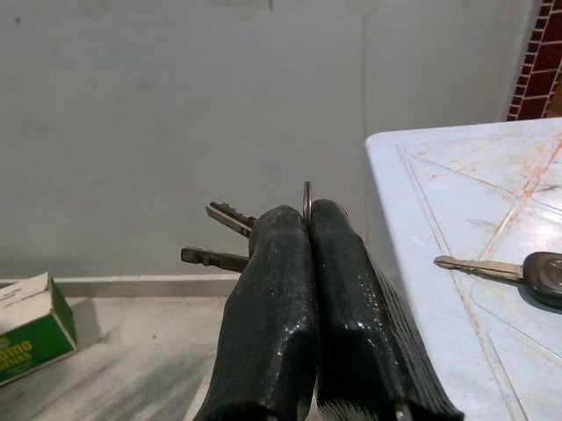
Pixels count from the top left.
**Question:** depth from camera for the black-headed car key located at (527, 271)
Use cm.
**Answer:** Estimated at 18.3 centimeters.

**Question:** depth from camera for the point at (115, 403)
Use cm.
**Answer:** Estimated at 90.5 centimeters.

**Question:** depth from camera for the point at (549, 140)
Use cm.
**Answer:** Estimated at 31.1 centimeters.

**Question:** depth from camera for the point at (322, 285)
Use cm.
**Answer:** Estimated at 6.5 centimeters.

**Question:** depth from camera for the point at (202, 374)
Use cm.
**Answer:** Estimated at 93.9 centimeters.

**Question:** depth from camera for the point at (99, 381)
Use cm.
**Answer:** Estimated at 96.0 centimeters.

